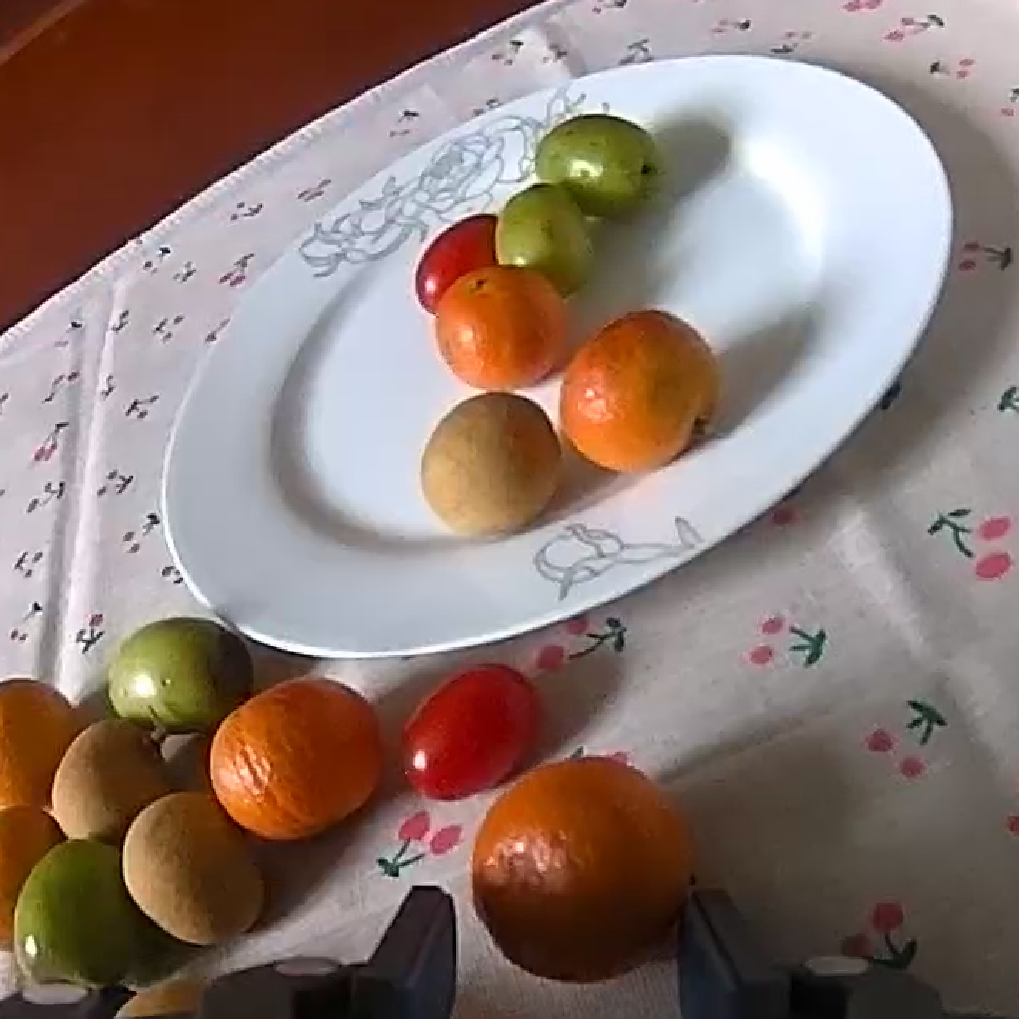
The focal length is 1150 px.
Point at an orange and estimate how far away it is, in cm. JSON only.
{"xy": [575, 859], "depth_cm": 14.1}
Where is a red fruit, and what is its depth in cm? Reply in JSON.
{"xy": [464, 247], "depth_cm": 27.6}
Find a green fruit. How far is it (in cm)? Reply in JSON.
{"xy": [592, 156], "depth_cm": 26.8}
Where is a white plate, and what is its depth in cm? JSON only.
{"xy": [799, 225], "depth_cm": 24.9}
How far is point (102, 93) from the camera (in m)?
0.372
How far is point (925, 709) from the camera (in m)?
0.175
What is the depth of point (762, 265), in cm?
24.8
